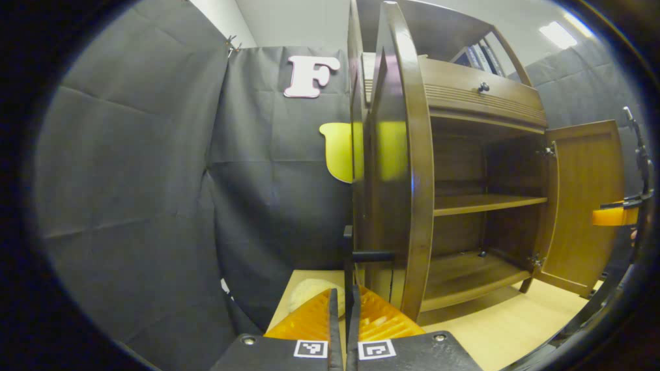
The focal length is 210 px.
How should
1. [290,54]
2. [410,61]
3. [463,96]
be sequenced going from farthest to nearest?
[290,54] → [463,96] → [410,61]

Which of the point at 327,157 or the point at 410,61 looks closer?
the point at 410,61

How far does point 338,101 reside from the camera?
937 millimetres

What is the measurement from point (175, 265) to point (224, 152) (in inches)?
23.08

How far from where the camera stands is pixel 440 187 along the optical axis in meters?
0.736

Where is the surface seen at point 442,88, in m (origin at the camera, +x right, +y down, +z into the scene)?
(0.251, -0.248, 0.372)

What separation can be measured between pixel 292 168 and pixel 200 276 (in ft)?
2.083

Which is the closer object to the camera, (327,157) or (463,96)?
(463,96)

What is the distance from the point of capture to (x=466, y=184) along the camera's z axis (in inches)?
28.83

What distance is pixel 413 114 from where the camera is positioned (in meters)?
0.127

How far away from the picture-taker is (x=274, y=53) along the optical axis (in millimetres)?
943

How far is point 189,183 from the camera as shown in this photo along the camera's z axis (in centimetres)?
63.3

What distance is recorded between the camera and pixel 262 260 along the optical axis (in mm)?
856

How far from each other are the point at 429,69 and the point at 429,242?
458 mm

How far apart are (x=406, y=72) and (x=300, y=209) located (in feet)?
2.671

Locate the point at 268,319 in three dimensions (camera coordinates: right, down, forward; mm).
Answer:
(-327, 786, 832)

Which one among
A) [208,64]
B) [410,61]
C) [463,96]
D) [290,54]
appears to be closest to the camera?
[410,61]

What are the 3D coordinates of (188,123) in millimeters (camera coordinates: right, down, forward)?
(-544, -267, 630)

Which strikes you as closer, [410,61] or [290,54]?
[410,61]

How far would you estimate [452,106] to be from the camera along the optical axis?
37.0 cm

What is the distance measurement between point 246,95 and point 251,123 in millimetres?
188

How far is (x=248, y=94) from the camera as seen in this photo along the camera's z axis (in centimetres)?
89.3

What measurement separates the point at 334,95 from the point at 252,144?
0.476 m
